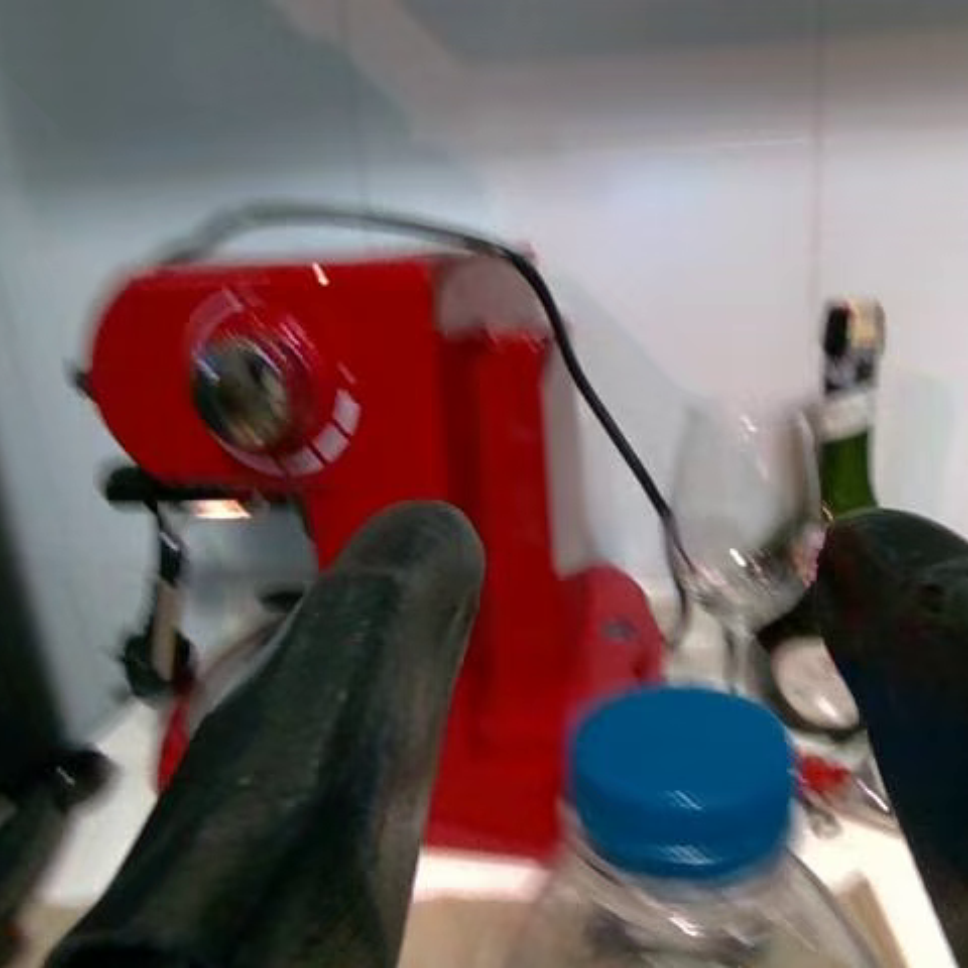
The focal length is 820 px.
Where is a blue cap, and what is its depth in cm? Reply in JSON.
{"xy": [678, 771], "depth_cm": 10.1}
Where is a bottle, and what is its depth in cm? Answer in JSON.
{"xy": [678, 876], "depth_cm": 9.6}
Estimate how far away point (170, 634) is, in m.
0.42
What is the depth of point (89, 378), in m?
0.36
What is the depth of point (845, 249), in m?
0.51
